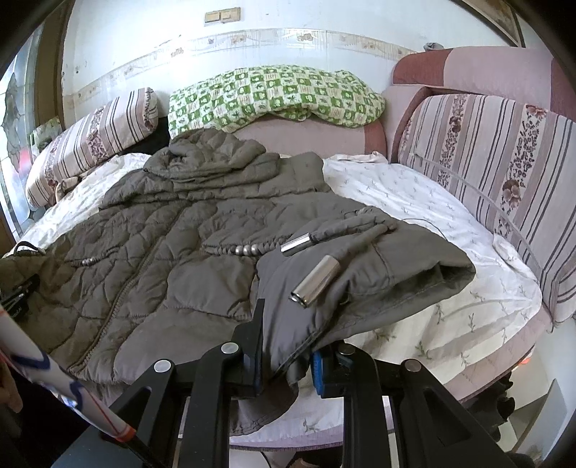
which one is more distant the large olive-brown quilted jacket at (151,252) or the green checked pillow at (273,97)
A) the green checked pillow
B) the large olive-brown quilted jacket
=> A) the green checked pillow
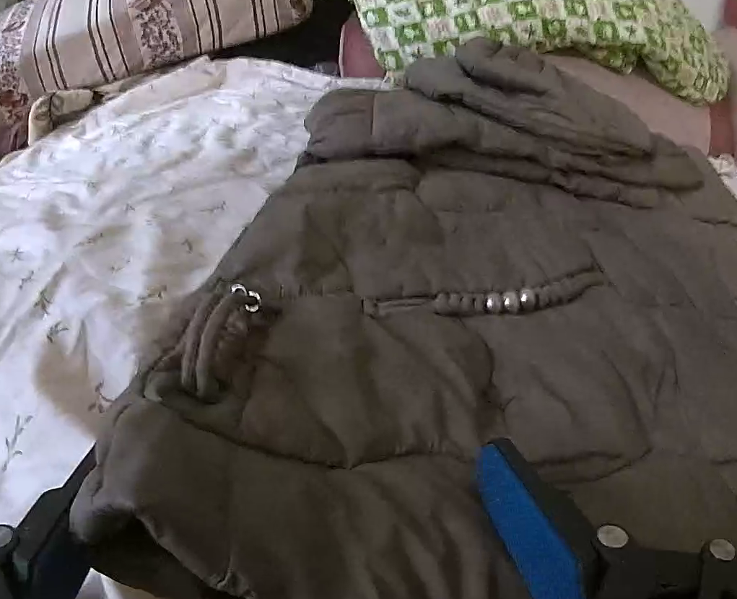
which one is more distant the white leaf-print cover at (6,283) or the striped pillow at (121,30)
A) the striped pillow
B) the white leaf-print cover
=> A) the striped pillow
